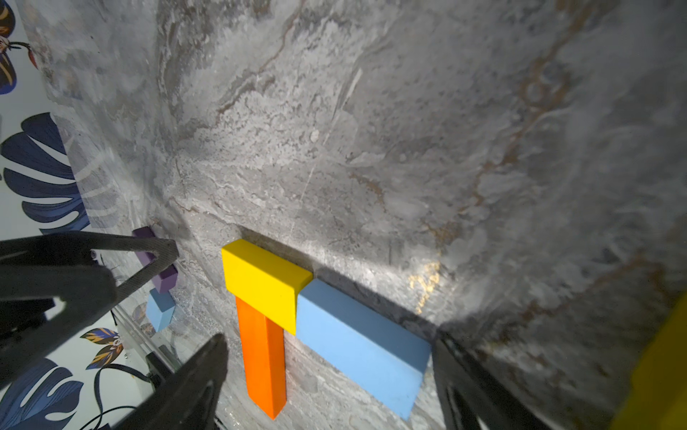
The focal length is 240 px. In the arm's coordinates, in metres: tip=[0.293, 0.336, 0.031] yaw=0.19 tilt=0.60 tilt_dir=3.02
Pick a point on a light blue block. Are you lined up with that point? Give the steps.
Light blue block: pixel (356, 335)
Where the gripper would land if lowered straight down: (346, 331)
Error right in the picture ≈ 0.005 m
Error up in the picture ≈ 0.001 m
Picture right, in the arm's axes = (cos(yaw), sin(yaw)) = (cos(0.19), sin(0.19)) = (0.982, 0.189)
Picture up, in the arm's axes = (-sin(yaw), cos(yaw)) = (-0.189, 0.982)
Move = error right · picture right + error up · picture up = 0.005 · (0.982, 0.189) + 0.001 · (-0.189, 0.982) = (0.005, 0.002) m
Target = tip + move = (0.293, 0.336) + (0.005, 0.002) = (0.298, 0.338) m
Distance to move = √(0.005² + 0.002²) = 0.005 m
Lined up (within 0.02 m)? 0.005 < 0.02, so yes
